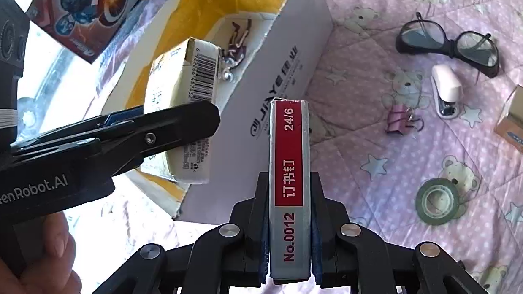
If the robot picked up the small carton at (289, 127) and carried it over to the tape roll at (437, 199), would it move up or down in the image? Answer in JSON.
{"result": "down"}
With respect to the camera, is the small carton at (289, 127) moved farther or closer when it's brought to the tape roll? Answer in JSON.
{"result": "farther"}
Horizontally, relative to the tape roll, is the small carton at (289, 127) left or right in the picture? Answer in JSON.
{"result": "left"}
